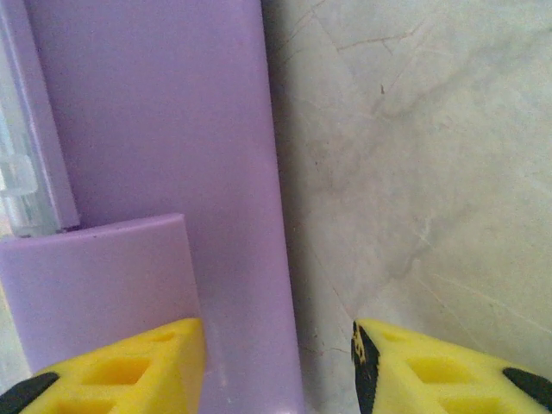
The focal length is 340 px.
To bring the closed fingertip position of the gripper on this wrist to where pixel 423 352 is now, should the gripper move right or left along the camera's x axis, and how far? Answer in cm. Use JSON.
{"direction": "right", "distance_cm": 3.0}

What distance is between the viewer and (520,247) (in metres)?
0.065

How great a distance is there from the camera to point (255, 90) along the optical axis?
107mm

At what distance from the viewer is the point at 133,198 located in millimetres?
97

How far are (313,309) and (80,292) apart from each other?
0.091 metres

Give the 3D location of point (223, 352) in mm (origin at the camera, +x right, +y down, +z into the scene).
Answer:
(-16, 49, 115)

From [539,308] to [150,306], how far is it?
8.8 cm

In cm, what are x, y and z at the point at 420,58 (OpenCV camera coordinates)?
(3.3, -3.3, 7.5)

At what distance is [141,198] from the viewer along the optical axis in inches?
3.84

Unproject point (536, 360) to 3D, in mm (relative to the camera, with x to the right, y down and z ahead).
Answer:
(53, 30, 67)

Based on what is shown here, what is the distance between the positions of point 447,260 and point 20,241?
10.2 centimetres

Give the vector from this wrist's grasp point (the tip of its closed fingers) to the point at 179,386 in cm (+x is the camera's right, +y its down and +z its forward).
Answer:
(-2.1, 0.2, -2.2)

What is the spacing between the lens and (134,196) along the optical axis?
0.318 ft

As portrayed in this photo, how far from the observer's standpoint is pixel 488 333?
75mm

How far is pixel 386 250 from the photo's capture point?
0.319 ft

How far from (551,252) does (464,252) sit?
1.7 cm

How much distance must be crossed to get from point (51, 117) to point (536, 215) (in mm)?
107

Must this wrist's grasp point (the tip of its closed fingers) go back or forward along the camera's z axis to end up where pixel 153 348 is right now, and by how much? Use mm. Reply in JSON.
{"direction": "back", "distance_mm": 21}

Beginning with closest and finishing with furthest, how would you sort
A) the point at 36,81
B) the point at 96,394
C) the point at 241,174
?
the point at 96,394
the point at 36,81
the point at 241,174

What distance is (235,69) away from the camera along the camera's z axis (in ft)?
0.338

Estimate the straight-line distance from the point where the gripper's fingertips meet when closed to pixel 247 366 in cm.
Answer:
3.5

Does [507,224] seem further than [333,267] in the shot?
No

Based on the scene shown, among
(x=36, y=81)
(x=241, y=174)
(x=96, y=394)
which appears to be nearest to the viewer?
(x=96, y=394)

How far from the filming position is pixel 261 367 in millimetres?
121

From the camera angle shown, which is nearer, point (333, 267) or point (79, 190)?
point (79, 190)

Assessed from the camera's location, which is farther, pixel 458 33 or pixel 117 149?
pixel 117 149

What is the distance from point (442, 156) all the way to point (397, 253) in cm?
3.1
